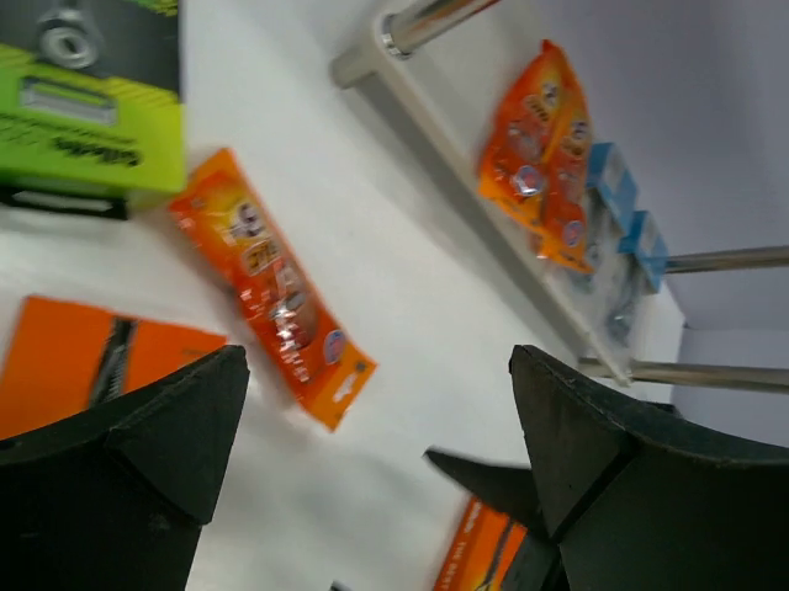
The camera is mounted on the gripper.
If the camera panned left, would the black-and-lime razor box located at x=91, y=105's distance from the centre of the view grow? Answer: No.
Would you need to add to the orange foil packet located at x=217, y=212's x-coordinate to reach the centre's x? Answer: Yes.
